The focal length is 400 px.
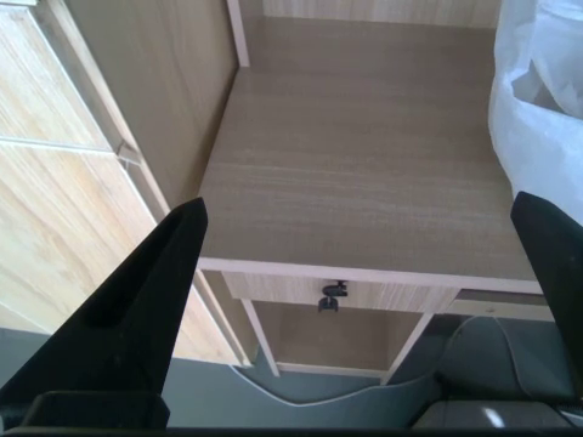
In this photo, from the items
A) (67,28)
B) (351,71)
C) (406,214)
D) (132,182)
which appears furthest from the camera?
(351,71)

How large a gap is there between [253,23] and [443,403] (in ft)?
3.090

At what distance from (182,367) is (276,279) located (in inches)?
27.93

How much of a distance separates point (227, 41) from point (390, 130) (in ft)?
0.865

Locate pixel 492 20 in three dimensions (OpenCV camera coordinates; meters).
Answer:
(0.335, -0.331, 0.650)

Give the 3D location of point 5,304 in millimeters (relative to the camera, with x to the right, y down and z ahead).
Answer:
(-566, 171, 835)

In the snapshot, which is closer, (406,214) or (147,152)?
(147,152)

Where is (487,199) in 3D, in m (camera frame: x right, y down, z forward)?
(0.233, -0.022, 0.461)

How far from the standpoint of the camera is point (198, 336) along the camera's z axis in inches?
33.23

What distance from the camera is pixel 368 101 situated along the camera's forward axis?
56.4cm

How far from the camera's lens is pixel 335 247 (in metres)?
0.432

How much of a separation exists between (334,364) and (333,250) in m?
0.593

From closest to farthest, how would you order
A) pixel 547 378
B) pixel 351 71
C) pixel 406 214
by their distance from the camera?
1. pixel 406 214
2. pixel 351 71
3. pixel 547 378

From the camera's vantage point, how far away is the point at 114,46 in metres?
0.337

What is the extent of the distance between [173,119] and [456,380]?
93.5 centimetres

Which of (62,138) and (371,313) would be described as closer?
(62,138)

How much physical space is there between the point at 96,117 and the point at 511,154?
0.356 meters

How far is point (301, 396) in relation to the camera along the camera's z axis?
100.0 cm

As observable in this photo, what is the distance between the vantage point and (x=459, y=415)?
946mm

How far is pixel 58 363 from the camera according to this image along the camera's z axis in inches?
2.97

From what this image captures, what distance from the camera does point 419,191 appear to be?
0.471 metres

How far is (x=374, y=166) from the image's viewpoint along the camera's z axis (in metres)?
0.495

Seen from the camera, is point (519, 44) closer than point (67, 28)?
No
